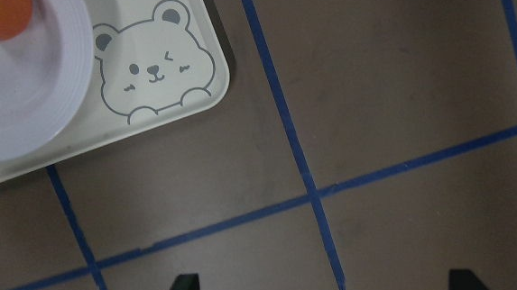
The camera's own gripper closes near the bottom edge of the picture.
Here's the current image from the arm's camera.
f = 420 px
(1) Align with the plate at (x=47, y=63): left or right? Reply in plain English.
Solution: To line up with the plate at (x=47, y=63), the gripper must shift left.
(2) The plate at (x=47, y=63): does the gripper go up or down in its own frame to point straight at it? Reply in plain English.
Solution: In the end effector's frame, pointing straight at the plate at (x=47, y=63) requires the gripper to move up.
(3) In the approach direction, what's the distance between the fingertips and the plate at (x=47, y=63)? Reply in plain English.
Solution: For the fingertips to be even with the plate at (x=47, y=63), the arm must advance 25.6 cm.
